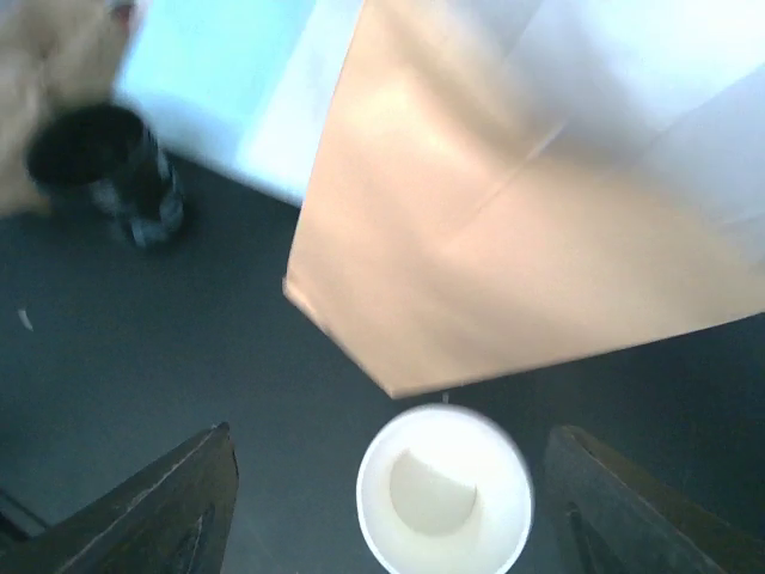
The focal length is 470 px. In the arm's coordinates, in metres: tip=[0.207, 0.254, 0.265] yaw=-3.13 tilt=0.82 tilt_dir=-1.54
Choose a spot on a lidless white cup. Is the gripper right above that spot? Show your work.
Lidless white cup: at (444, 510)
Spot straight below the gripper: (397, 463)
Gap right in the picture ~ 0.032 m
Gap up in the picture ~ -0.030 m
Picture right, in the arm's axes = (cos(yaw), sin(yaw)) = (cos(-3.13), sin(-3.13)) = (-1.000, -0.012)
Picture up, in the arm's axes = (-sin(yaw), cos(yaw)) = (0.012, -1.000)
Move = gap right * picture right + gap up * picture up = 0.032 * (-1.000, -0.012) + (-0.030) * (0.012, -1.000) = (-0.032, 0.030) m
Target = tip + move = (0.207, 0.254) + (-0.032, 0.030) = (0.175, 0.284) m
Length of the move = sqrt((-0.032)**2 + 0.030**2) = 0.044 m
Lined up (within 0.02 m)? 0.044 >= 0.02, so no
